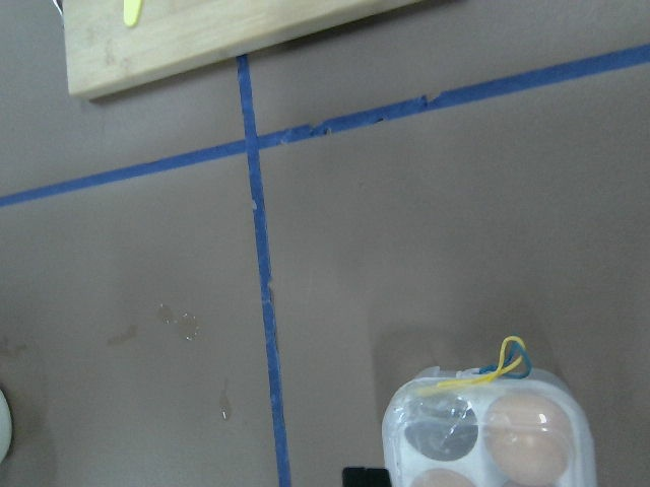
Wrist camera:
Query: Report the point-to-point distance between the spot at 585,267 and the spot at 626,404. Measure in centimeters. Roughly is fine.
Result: 8 cm
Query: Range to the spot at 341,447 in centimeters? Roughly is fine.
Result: 32 cm
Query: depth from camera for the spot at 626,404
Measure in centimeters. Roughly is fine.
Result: 25 cm
